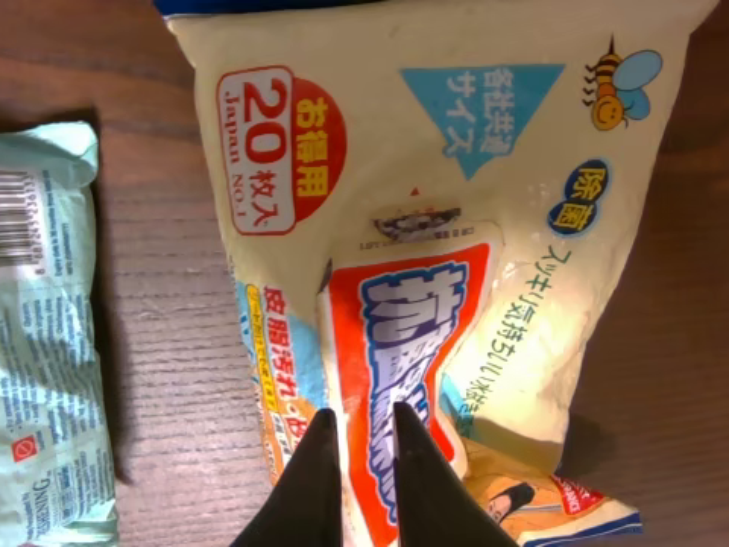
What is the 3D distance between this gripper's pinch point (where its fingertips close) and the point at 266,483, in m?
0.096

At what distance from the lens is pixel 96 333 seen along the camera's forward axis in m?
0.149

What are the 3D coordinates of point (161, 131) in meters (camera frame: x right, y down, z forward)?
(-0.058, -0.041, 0.140)

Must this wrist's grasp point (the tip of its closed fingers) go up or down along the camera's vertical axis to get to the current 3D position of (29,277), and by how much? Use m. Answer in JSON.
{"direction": "up", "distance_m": 0.033}

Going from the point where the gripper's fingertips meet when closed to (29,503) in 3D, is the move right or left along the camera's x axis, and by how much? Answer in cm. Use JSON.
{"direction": "left", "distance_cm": 8.2}

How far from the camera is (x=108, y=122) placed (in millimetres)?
136

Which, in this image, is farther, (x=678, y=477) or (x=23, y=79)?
(x=678, y=477)

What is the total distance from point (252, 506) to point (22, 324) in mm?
102

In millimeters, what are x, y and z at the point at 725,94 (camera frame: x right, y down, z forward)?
(133, -66, 183)

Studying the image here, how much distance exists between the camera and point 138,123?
13.8 centimetres

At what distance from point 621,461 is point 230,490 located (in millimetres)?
165

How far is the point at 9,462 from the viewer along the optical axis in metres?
0.117

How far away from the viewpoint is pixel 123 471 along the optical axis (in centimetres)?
16.2

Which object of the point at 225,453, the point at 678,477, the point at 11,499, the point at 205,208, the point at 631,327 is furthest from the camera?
the point at 678,477

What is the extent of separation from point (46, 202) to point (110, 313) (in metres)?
0.040

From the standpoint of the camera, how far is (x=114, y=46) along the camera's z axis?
13.2cm

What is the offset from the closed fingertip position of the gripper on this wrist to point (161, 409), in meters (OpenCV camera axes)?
(-0.064, 0.010, 0.065)

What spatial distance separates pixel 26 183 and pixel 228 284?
60 millimetres

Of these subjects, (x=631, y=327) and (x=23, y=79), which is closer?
(x=23, y=79)

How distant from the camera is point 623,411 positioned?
20.9 cm

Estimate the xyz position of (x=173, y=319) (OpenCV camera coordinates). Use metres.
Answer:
(-0.060, 0.015, 0.154)

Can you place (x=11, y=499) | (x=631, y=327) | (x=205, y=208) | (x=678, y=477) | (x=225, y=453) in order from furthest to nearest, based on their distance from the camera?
(x=678, y=477) > (x=631, y=327) > (x=225, y=453) > (x=205, y=208) > (x=11, y=499)

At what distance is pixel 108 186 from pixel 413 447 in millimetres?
116

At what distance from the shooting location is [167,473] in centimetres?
16.6

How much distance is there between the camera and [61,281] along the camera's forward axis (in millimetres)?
124

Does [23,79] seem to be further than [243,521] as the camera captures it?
No

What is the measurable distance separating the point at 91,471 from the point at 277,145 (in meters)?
0.105
